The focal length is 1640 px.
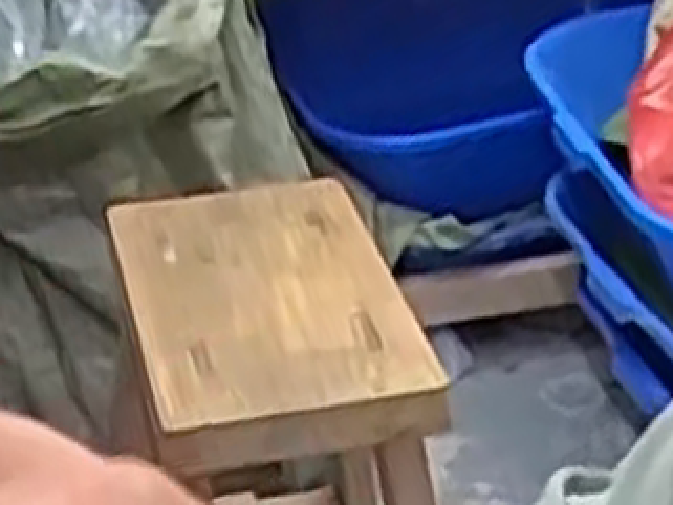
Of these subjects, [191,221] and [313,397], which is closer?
[313,397]

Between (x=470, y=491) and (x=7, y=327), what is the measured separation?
1.723 ft

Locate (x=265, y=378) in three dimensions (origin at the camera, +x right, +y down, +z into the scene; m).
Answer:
(-0.046, 0.082, 1.069)

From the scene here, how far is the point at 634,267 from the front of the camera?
156.0 centimetres

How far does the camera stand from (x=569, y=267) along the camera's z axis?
6.013ft

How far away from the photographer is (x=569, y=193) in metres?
1.555

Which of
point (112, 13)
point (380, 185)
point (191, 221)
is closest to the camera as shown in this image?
point (191, 221)

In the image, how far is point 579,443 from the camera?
180.1 cm

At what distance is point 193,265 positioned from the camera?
1201 mm

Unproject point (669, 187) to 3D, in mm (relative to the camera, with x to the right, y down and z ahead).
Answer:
(292, -57, 1434)

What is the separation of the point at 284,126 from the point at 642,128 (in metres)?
0.332

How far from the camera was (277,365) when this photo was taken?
108.1 centimetres

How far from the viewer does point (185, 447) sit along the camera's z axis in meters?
1.075

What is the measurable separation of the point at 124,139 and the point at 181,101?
0.057m

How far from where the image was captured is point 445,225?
1.789m

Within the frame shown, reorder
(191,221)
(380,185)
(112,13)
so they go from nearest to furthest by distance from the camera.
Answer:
1. (191,221)
2. (112,13)
3. (380,185)

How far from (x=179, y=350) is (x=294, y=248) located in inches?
7.35

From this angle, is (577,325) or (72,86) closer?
(72,86)

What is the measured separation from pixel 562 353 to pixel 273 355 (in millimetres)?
831

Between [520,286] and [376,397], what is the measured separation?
748 mm

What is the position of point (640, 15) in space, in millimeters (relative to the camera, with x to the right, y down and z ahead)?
(310, -241, 1664)

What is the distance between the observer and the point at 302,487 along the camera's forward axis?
1.476 m

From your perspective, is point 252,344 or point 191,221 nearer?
point 252,344
